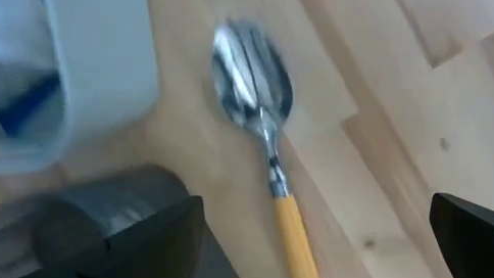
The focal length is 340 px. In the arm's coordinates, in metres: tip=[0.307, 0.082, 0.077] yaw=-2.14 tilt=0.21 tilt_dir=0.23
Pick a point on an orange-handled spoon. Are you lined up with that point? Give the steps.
Orange-handled spoon: pixel (298, 246)
Where the gripper would land: (335, 157)
Offset right in the picture ≈ -0.019 m
Offset up in the picture ≈ -0.054 m
Picture right, in the arm's axes = (cos(yaw), sin(yaw)) = (cos(-2.14), sin(-2.14)) = (-0.539, -0.842)
Picture up, in the arm's axes = (-sin(yaw), cos(yaw)) = (0.842, -0.539)
Move = offset right · picture right + offset up · picture up = -0.019 · (-0.539, -0.842) + (-0.054) · (0.842, -0.539) = (-0.035, 0.045) m
New position = tip + move = (0.307, 0.082) + (-0.035, 0.045) = (0.272, 0.127) m
Distance to move = √((-0.035)² + 0.045²) = 0.057 m
Lined up (within 0.02 m)? 0.057 ≥ 0.02, so no
